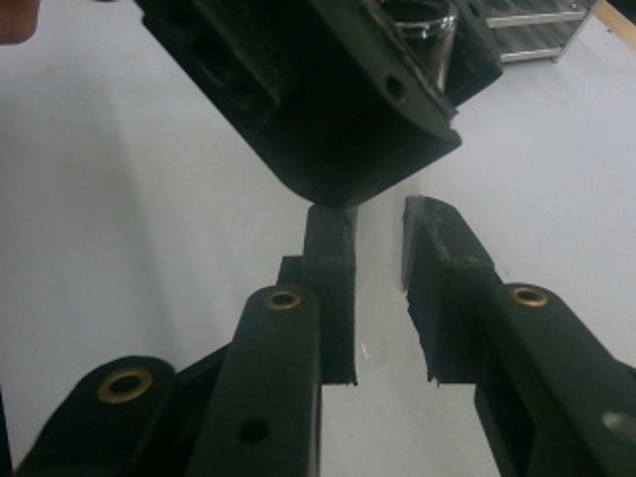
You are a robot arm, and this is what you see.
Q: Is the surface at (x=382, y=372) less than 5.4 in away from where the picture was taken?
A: no
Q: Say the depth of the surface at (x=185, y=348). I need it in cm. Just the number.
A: 16.7
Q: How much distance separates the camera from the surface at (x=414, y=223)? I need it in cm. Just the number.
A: 8.7
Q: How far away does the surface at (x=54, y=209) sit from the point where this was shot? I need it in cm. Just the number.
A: 18.8
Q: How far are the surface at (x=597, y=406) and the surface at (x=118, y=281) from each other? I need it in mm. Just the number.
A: 170
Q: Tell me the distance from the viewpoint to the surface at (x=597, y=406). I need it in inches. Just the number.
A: 1.9
